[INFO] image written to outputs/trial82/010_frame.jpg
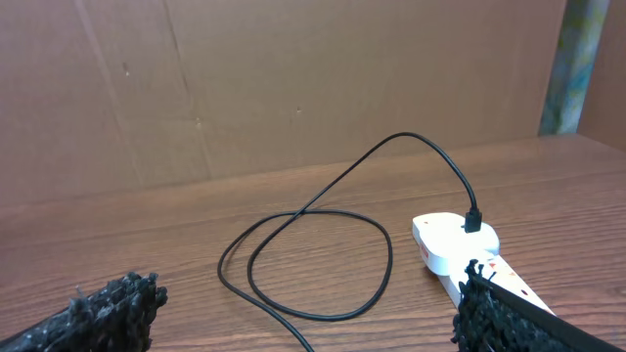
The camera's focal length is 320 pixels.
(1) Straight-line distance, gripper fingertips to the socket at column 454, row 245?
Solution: 0.244 m
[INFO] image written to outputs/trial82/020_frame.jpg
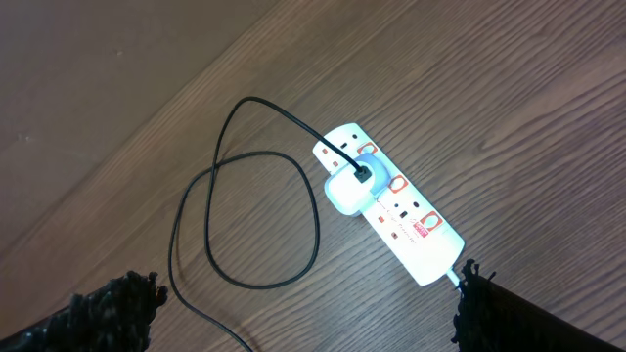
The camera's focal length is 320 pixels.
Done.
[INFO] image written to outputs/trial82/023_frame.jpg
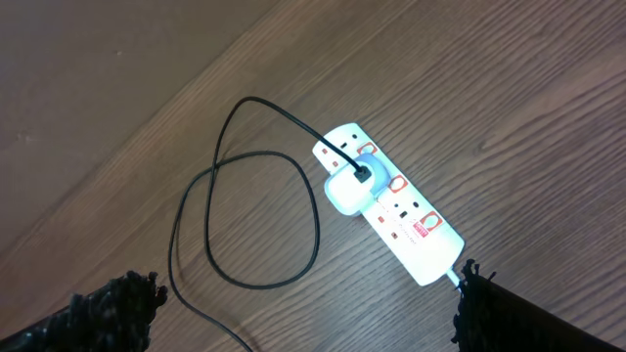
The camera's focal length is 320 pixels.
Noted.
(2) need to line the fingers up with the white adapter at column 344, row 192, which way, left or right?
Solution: right
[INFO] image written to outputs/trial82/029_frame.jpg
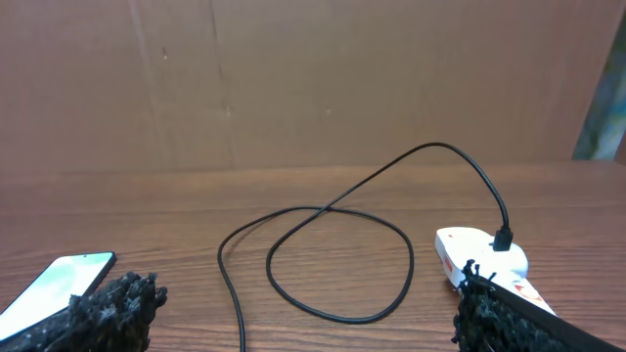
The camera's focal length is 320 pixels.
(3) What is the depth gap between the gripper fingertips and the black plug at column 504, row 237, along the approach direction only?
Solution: 0.170 m
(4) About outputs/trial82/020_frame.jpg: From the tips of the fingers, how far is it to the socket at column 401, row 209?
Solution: 0.276 m
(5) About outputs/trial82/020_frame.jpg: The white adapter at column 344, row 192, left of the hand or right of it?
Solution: right
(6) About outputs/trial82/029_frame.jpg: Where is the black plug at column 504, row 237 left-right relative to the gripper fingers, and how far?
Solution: 0.178 m right
